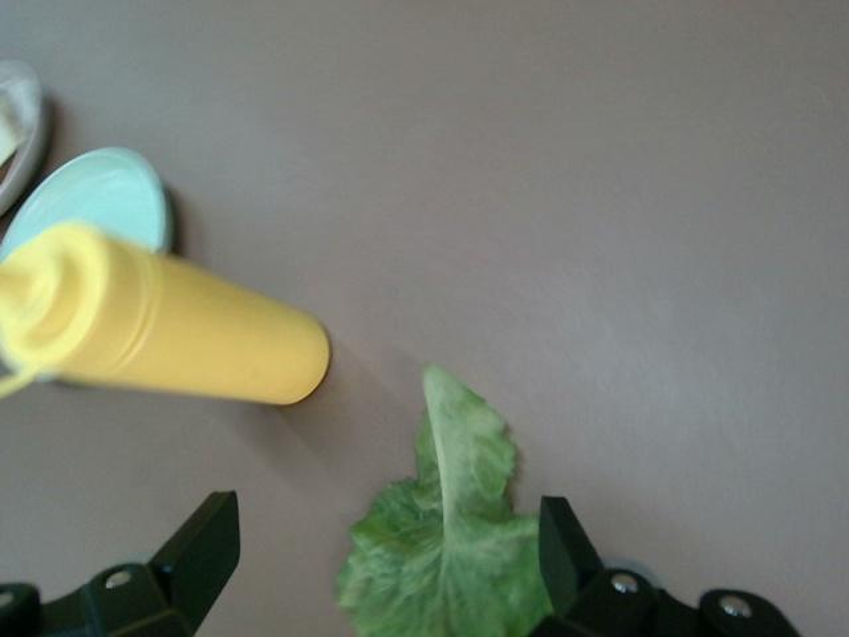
1. If a tracker's offset is estimated x minus true x (rightward positive), and it put the estimate on the leaf @ <443, 560> when the truth was the yellow bottle @ <98, 311>, is the offset negative or positive?
positive
2. If a tracker's offset is estimated x minus true x (rightward positive), and it put the estimate on the yellow bottle @ <98, 311> when the truth was the leaf @ <443, 560>, is the offset positive or negative?
negative
